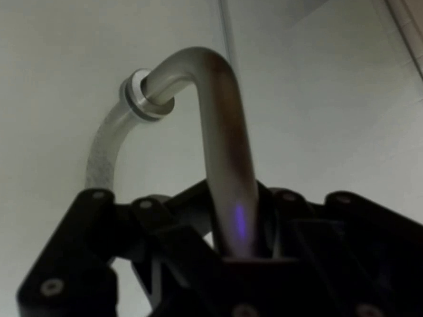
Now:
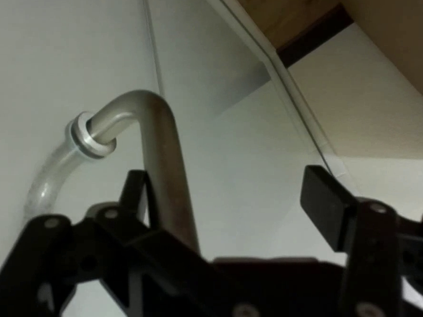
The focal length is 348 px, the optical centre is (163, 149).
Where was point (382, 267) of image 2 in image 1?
on the gripper
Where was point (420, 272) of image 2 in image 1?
on the gripper
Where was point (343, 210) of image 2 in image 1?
on the gripper
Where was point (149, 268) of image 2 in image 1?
on the gripper
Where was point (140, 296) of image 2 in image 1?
on the gripper
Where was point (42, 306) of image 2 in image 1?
on the gripper
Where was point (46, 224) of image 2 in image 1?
on the gripper
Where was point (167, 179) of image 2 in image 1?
moved
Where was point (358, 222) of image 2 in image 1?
on the gripper
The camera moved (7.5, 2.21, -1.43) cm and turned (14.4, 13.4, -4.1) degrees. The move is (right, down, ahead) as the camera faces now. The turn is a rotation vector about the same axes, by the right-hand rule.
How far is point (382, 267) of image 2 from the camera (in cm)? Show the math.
Match in image 1: it moves with the camera, so can't triangulate
Depth by eye ≈ 8.5 cm
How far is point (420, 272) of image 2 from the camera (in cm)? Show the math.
Match in image 1: it moves with the camera, so can't triangulate
Depth by eye ≈ 11.6 cm
